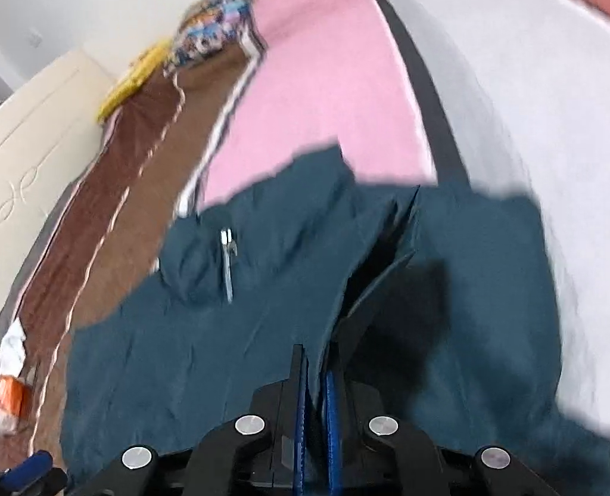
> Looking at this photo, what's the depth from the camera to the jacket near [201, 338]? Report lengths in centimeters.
28.1 centimeters
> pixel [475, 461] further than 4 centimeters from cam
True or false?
true
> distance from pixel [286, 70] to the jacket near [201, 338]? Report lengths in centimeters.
60.1 centimeters
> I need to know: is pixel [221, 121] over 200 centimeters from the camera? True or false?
false
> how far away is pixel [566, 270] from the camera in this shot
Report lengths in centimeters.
19.3 centimeters
